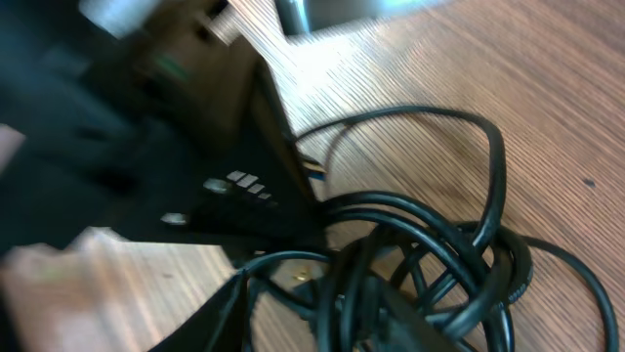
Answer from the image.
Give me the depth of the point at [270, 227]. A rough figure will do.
About 0.12m from the camera.
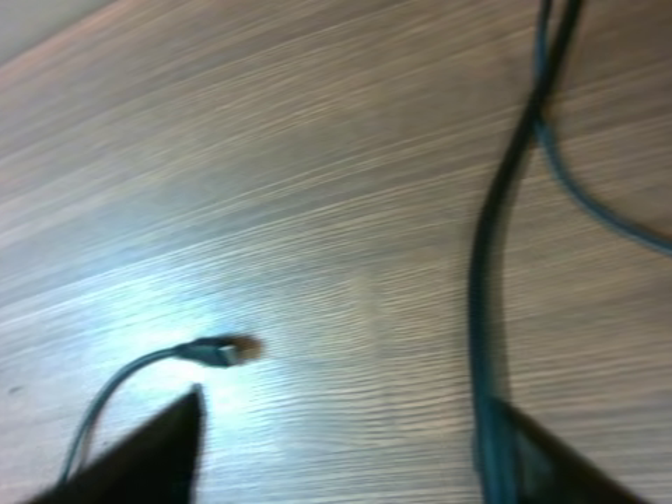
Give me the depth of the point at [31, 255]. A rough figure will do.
About 0.38m from the camera.
